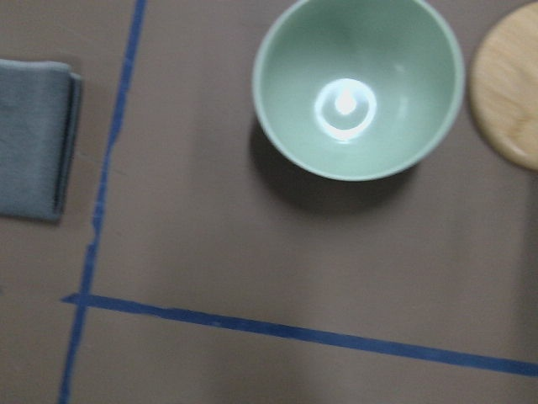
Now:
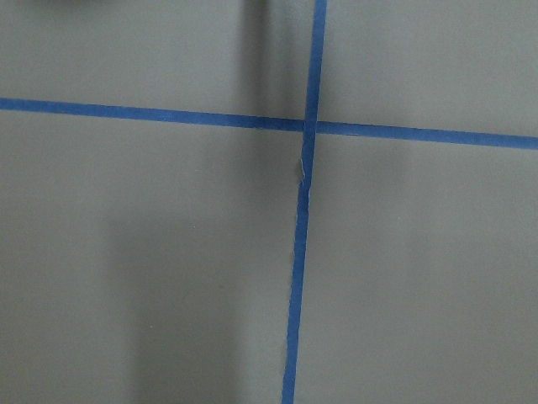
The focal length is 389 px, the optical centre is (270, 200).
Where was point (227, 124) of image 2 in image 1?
out of view
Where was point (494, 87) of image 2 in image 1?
out of view
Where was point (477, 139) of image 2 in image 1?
out of view
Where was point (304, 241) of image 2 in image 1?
out of view
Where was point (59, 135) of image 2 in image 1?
[350, 372]
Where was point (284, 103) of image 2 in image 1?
out of view
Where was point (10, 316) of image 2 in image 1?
out of view
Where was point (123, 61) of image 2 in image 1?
[425, 292]
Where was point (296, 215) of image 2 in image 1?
out of view
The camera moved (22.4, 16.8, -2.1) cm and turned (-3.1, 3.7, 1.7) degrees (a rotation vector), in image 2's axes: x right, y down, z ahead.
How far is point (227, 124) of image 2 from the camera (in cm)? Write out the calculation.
In image 1: out of view, so can't triangulate
Estimated depth ≈ 32.4 cm
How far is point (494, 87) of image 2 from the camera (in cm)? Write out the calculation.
In image 1: out of view, so can't triangulate
Estimated depth ≈ 31.9 cm
